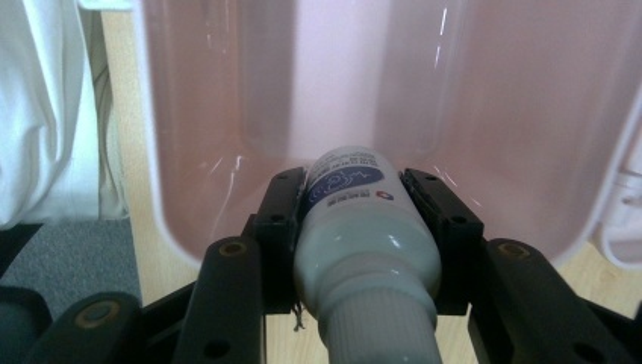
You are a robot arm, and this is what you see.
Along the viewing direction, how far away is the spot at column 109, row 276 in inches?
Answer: 35.7 inches
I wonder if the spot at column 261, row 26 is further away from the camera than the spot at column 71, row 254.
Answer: no
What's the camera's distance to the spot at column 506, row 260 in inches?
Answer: 2.6 inches
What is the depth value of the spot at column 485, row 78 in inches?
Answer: 8.1 inches
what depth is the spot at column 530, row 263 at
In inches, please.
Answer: 2.6 inches
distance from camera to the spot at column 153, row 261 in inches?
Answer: 10.2 inches
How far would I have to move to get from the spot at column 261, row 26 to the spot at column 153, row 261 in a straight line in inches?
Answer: 7.6 inches
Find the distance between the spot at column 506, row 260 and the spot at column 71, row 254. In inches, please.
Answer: 42.7 inches
